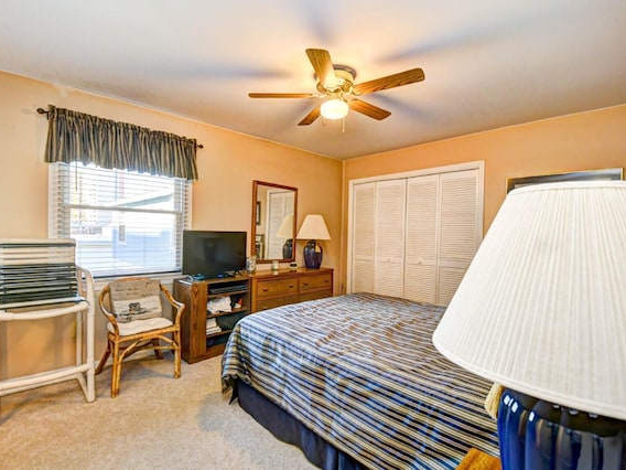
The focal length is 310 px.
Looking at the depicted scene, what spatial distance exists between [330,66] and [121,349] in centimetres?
300

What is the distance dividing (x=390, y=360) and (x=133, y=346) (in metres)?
2.13

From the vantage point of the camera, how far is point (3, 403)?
7.39ft

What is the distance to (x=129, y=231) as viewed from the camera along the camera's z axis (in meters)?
3.06

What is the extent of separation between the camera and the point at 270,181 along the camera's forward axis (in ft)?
14.0

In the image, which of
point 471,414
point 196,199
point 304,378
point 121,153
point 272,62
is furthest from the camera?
point 196,199

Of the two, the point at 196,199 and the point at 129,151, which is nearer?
the point at 129,151

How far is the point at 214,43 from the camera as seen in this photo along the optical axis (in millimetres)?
2049

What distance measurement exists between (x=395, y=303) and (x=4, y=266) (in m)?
3.21

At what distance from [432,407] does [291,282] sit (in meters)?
2.72

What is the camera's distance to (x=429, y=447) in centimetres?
131

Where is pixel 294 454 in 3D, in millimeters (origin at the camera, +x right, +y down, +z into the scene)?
(-113, 1319, 1871)

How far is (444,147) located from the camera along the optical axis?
4.13m

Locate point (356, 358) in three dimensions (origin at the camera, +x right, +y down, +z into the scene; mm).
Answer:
(238, 679, 1727)

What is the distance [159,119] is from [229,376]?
2.64 meters

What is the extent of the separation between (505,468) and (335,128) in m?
3.51

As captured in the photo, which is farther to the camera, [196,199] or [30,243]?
[196,199]

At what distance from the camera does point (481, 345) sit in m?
0.53

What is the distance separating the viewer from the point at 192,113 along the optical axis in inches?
128

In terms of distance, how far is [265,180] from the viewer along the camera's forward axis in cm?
419

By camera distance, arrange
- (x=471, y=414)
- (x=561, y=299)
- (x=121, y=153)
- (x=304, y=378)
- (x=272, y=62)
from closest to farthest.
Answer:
(x=561, y=299), (x=471, y=414), (x=304, y=378), (x=272, y=62), (x=121, y=153)

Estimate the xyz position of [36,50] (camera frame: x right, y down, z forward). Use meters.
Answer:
(-1.96, -1.31, 2.13)

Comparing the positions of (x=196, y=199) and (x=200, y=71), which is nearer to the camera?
(x=200, y=71)
